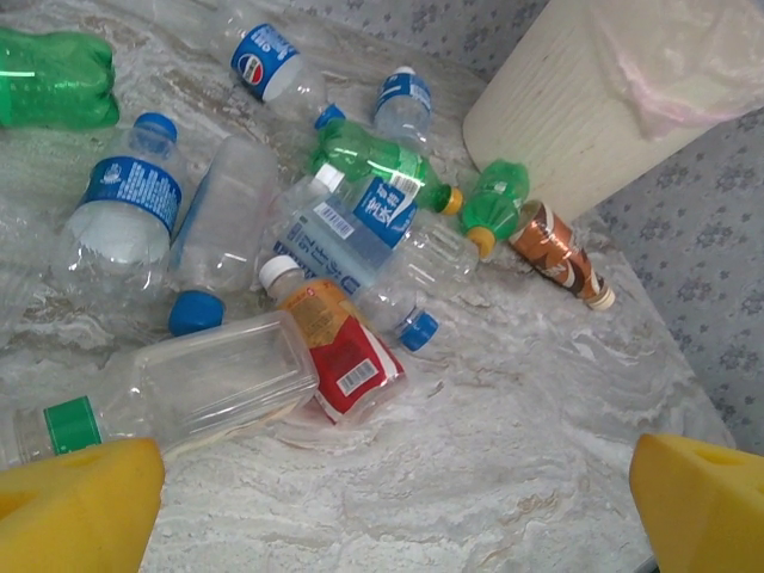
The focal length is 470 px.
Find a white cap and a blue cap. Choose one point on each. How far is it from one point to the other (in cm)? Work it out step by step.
White cap: pixel (282, 263), depth ≈ 34.7 cm
Blue cap: pixel (197, 310), depth ≈ 28.4 cm
Offset in the image plane ≈ 4.9 cm
Depth offset = 34.7 - 28.4 = 6.3 cm
Total distance = √(offset in the image plane² + depth offset²) = √(4.9² + 6.3²) = 8.0 cm
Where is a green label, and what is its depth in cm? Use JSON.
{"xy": [69, 420], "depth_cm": 22.1}
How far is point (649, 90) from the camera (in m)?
0.464
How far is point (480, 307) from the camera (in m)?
0.486
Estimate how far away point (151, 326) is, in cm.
30.4
